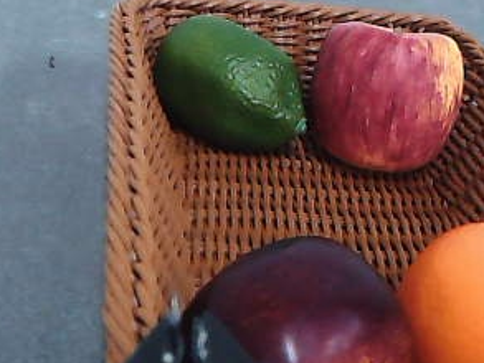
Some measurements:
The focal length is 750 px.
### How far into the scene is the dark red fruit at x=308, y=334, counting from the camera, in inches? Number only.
7.8

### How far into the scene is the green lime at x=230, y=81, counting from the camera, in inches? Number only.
13.7

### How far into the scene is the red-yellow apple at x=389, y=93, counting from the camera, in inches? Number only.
13.2

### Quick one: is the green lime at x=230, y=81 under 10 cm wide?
Yep

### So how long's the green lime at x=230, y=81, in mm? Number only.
82

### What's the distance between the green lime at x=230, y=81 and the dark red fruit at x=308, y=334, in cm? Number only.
17.1

